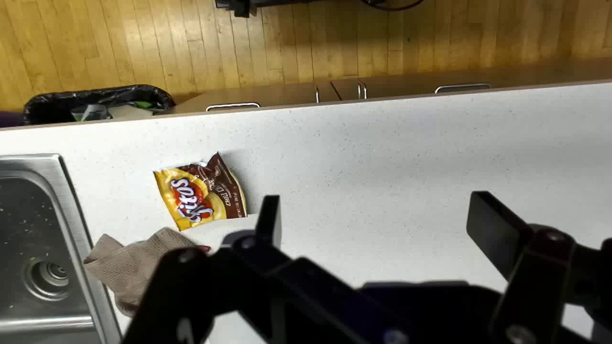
the packet physical width = 5 inches
